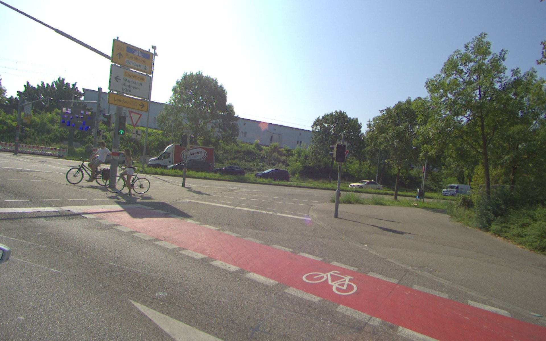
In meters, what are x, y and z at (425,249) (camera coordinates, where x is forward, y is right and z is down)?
(7.59, 4.11, 1.87)

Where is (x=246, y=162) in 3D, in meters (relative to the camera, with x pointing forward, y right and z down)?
(48.56, -4.88, -2.59)

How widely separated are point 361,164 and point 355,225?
58082 millimetres

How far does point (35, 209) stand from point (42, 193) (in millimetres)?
3028

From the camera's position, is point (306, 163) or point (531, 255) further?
point (306, 163)

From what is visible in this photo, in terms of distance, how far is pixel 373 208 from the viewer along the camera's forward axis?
701 inches

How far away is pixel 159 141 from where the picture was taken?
151 feet

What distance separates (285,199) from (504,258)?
11673 millimetres

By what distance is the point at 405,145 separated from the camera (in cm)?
2160

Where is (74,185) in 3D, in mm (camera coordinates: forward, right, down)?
(11846, -8412, 295)

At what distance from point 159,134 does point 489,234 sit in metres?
47.9

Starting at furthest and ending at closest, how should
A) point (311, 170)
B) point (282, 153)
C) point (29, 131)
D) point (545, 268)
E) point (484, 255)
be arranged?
point (282, 153), point (311, 170), point (29, 131), point (484, 255), point (545, 268)

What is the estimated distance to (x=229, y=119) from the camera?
37796 millimetres

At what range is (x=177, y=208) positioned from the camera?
30.5ft

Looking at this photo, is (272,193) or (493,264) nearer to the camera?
(493,264)

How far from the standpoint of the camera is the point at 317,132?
47.3 metres

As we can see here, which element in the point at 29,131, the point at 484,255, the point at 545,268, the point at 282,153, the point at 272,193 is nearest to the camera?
the point at 545,268

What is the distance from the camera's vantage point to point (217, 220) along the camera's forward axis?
8.32 m

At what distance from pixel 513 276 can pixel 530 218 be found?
4.99m

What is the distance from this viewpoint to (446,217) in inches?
615

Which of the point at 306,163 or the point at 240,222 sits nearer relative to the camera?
the point at 240,222

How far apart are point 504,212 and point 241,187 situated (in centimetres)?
1603

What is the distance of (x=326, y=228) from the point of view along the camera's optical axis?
9260mm
